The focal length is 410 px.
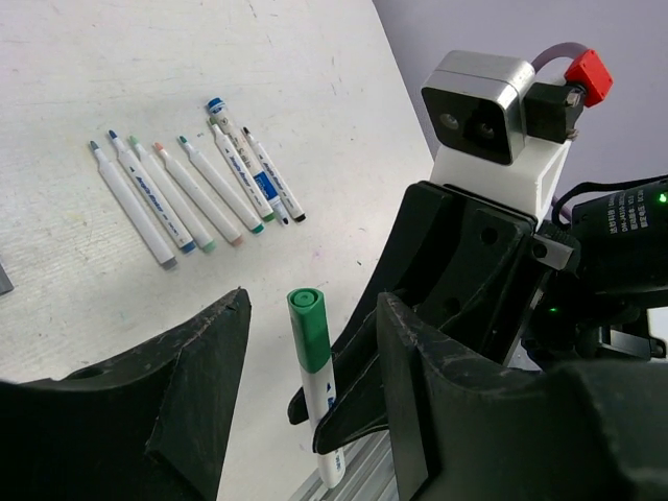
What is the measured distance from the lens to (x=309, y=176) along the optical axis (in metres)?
0.47

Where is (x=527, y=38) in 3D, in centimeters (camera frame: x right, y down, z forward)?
(29.1, -31.3, 58.6)

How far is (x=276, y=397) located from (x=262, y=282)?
11.0 cm

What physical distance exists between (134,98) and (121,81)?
0.02 meters

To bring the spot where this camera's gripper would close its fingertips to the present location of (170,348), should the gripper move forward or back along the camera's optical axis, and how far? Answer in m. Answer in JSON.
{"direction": "back", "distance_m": 0.059}

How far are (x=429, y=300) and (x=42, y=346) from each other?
25.3cm

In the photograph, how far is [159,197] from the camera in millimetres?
332

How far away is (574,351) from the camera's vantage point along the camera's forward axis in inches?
10.21

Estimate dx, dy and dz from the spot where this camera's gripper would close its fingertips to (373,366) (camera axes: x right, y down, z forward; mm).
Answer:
(25, 29, 19)

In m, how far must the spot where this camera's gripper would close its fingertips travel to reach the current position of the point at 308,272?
0.29

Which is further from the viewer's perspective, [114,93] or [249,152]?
[249,152]

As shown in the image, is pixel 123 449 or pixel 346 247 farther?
pixel 346 247

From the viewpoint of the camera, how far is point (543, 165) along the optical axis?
173mm

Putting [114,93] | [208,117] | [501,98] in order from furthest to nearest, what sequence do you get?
[208,117], [114,93], [501,98]

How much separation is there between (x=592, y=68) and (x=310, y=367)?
160mm

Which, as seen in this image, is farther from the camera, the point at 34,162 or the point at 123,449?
the point at 34,162

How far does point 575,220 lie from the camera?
22.4 centimetres

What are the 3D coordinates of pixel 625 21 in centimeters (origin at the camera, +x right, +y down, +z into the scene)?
(38.3, -29.8, 51.9)

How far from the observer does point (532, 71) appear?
159mm

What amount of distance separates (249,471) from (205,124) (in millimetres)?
317

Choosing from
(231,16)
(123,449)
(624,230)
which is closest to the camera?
(123,449)

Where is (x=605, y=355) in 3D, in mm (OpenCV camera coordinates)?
(182, 66, 264)

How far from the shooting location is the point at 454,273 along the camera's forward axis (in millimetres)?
173

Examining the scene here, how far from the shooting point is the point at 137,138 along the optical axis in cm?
33.8

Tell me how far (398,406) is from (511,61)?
0.456ft

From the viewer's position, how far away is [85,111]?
12.36 inches

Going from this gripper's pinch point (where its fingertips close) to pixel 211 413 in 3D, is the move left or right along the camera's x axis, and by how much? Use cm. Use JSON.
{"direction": "left", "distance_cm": 2.3}
